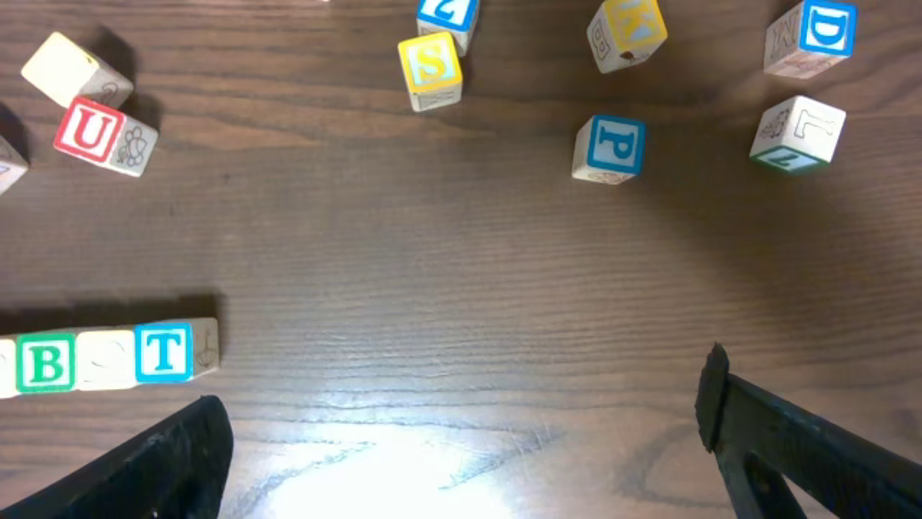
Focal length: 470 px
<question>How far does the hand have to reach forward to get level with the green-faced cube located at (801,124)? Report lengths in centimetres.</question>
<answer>19.4 cm.</answer>
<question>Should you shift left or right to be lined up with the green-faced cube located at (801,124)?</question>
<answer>Right.</answer>
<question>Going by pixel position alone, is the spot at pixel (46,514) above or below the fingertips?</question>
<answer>Below.</answer>
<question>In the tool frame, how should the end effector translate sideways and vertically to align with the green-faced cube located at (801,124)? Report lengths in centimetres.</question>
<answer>Right: 19.0 cm, up: 3.1 cm.</answer>
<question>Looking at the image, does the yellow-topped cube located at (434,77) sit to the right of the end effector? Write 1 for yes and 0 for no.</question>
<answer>0</answer>
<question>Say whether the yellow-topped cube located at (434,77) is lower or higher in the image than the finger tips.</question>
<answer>Higher.</answer>
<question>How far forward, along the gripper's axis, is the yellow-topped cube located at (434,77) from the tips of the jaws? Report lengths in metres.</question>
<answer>0.197 m.</answer>
